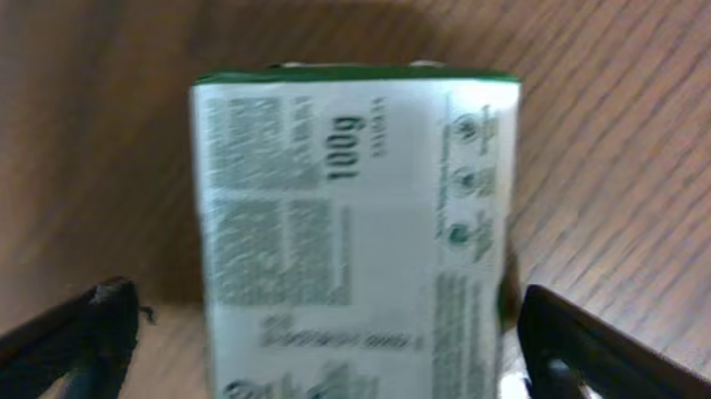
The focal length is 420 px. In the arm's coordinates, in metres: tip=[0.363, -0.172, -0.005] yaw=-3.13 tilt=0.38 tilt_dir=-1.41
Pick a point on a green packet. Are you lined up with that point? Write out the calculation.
Green packet: pixel (355, 153)
Spot straight below the gripper: (322, 317)
Offset right in the image ≈ 0.007 m
Offset up in the image ≈ 0.038 m
Image right, in the arm's axes = (cos(yaw), sin(yaw)) = (cos(-3.13), sin(-3.13)) = (-1.000, -0.012)
Image up, in the arm's axes = (-sin(yaw), cos(yaw)) = (0.012, -1.000)
Move = offset right × image right + offset up × image up = 0.007 × (-1.000, -0.012) + 0.038 × (0.012, -1.000) = (-0.007, -0.038) m
Target = tip + move = (0.363, -0.172) + (-0.007, -0.038) = (0.356, -0.210) m
Length of the move = √((-0.007)² + (-0.038)²) = 0.039 m
Lined up (within 0.02 m)? 0.039 ≥ 0.02, so no
